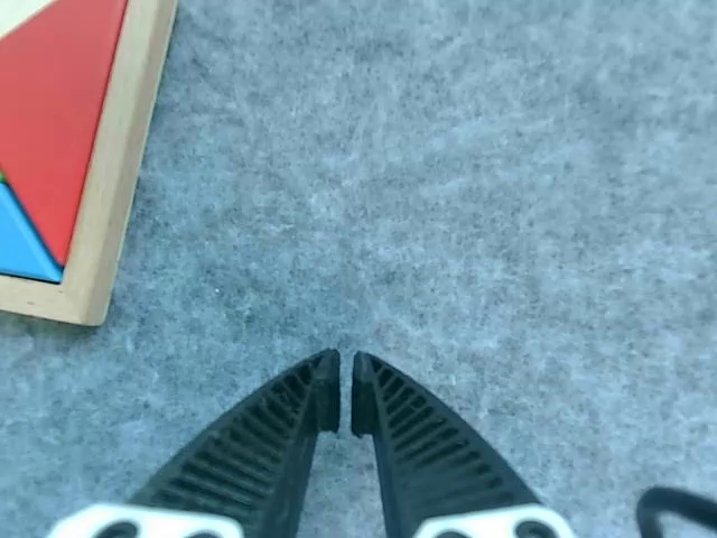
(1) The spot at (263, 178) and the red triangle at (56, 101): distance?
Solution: roughly 61mm
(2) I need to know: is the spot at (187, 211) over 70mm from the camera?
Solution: yes
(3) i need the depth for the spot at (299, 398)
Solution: roughly 110mm
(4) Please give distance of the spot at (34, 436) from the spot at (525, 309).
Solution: roughly 139mm
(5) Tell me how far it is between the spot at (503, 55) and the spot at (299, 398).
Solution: roughly 110mm
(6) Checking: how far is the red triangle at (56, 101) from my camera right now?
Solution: roughly 141mm
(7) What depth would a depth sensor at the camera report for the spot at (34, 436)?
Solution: roughly 139mm
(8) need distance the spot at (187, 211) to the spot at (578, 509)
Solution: roughly 132mm
